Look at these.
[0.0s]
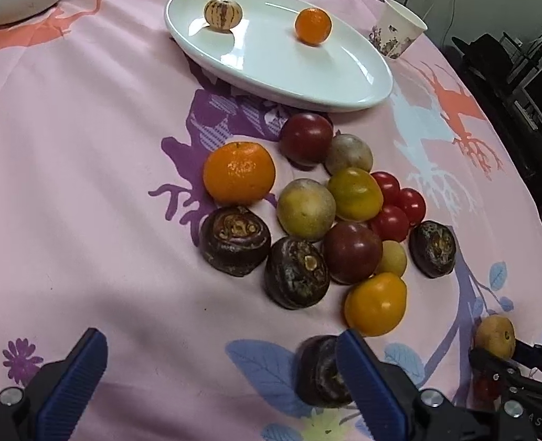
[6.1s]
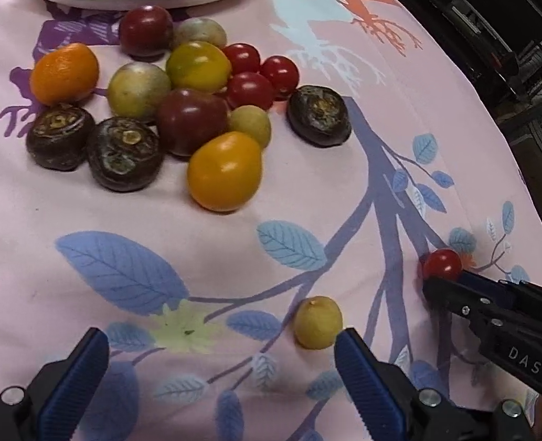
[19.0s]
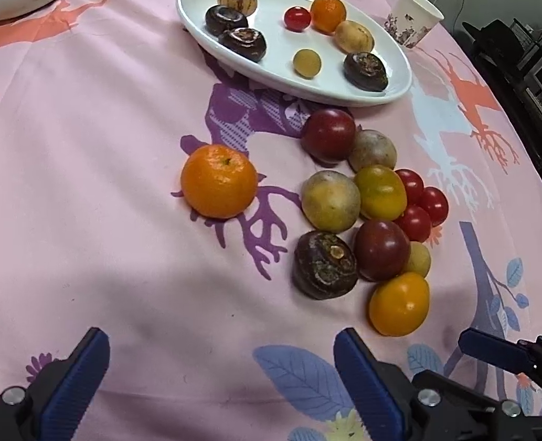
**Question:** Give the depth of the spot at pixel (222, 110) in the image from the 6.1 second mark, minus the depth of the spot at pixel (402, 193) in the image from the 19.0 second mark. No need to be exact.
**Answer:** -0.05 m

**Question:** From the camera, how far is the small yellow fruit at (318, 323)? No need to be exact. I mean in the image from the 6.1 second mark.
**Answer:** 0.15 m

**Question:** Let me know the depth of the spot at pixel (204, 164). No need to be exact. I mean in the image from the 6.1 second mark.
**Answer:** 0.15 m

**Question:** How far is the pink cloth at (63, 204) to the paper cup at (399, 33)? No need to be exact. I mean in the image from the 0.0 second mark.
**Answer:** 0.45 m

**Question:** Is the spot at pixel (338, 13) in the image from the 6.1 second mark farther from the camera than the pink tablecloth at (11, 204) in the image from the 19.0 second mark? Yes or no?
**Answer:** yes

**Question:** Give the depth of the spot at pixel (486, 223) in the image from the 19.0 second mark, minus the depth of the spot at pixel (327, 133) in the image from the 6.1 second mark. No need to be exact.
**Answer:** 0.08 m

